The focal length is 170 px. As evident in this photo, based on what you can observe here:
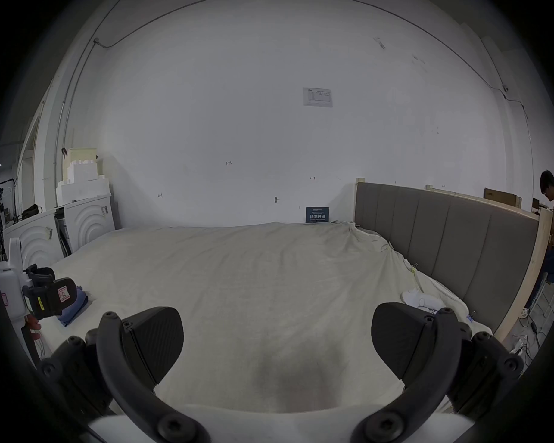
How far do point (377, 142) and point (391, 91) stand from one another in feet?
1.900

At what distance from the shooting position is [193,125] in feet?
3.584

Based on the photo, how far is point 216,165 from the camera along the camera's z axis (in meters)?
1.179

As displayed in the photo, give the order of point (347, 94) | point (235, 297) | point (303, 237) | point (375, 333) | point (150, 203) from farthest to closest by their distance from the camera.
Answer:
point (150, 203)
point (347, 94)
point (303, 237)
point (235, 297)
point (375, 333)

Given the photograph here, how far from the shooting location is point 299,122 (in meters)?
1.102

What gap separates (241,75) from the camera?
990mm

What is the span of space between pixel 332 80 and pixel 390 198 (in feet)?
3.439

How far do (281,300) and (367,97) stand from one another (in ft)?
5.040

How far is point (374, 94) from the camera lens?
1.010 metres

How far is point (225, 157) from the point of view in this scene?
116.6cm

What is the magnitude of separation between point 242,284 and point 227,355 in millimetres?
263

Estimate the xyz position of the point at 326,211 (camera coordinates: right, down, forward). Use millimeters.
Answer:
(376, -77, 1264)

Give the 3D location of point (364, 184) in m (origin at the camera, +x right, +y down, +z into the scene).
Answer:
(0.573, -0.243, 1.013)

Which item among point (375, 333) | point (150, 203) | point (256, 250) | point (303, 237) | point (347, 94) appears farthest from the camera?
point (150, 203)

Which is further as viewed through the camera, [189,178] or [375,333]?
[189,178]

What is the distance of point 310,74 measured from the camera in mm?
989

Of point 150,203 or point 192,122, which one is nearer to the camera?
point 192,122

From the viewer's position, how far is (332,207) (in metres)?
1.256

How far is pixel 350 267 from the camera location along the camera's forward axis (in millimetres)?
581

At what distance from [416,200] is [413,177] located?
3.276 feet

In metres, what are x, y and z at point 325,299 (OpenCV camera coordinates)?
(0.137, 0.222, 0.443)

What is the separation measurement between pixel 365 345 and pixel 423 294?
0.243m

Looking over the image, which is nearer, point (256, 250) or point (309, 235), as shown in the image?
point (256, 250)
